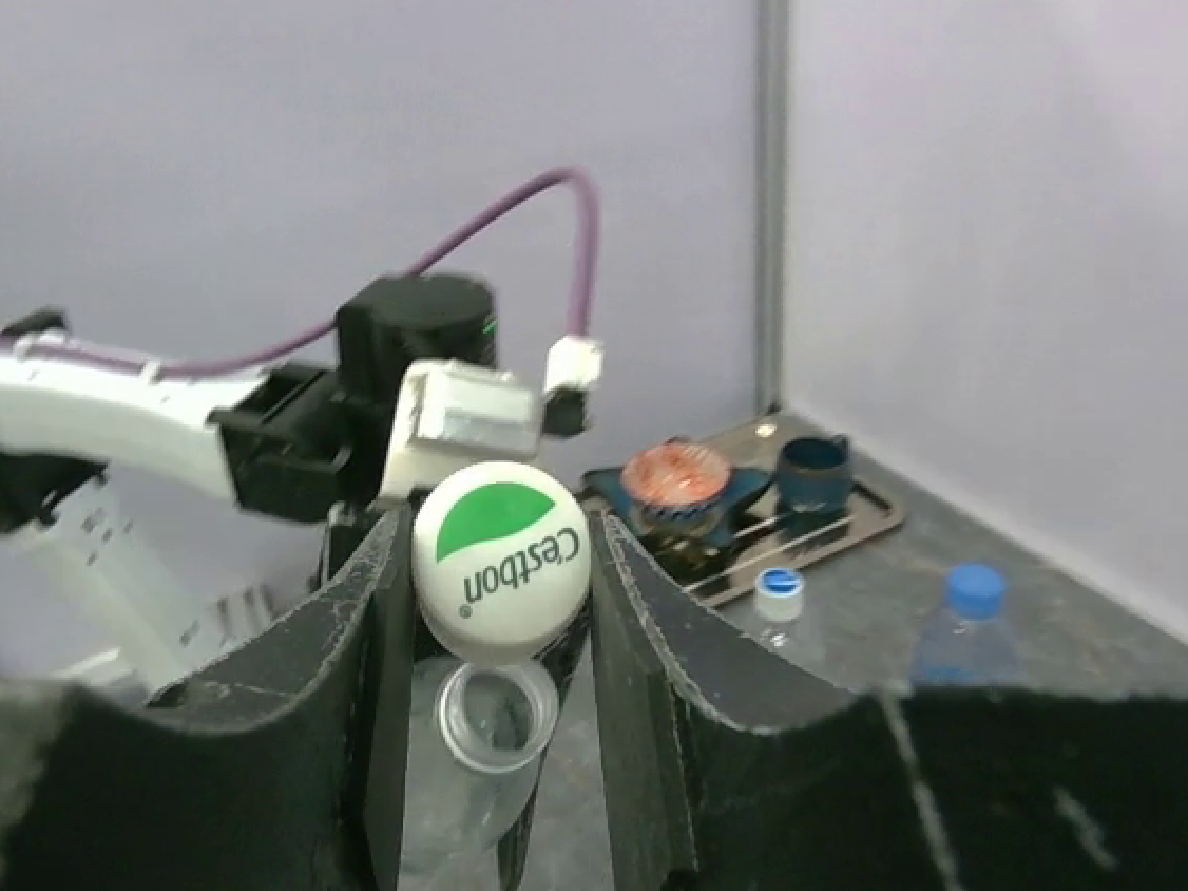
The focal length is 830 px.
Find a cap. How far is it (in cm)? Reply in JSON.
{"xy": [978, 585], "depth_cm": 50.4}
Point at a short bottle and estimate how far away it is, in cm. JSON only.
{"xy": [965, 649], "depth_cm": 51.5}
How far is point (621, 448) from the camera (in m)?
1.100
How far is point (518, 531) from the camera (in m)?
0.135
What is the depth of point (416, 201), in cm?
84.4
